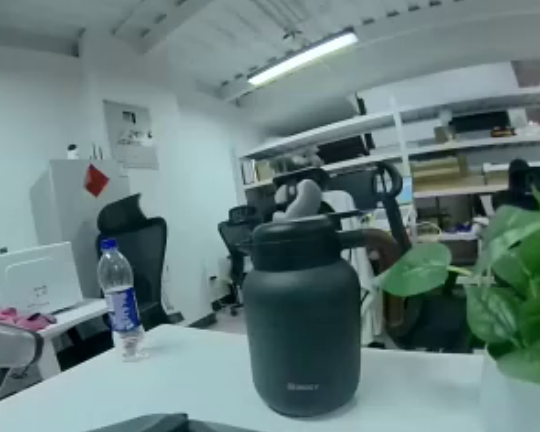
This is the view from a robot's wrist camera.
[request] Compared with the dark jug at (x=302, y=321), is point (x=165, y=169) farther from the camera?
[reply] yes
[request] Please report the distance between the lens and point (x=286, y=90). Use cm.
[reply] 386.8 centimetres
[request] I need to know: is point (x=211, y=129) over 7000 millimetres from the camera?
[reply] no
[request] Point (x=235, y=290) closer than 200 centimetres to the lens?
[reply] no
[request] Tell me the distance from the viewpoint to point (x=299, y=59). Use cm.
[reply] 266.4 centimetres
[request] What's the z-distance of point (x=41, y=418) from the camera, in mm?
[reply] 232 millimetres
